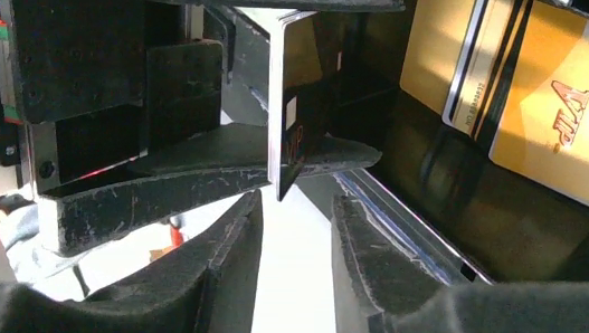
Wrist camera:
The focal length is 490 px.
the surface at (314,72) distance to camera - 6.6 in
the surface at (50,47) distance to camera - 5.5 in
the surface at (339,206) distance to camera - 5.1 in
the surface at (483,121) distance to camera - 9.3 in
the surface at (450,269) distance to camera - 7.8 in
the surface at (576,95) distance to camera - 7.7 in
spatial distance the surface at (576,95) to the surface at (569,244) - 2.4 in
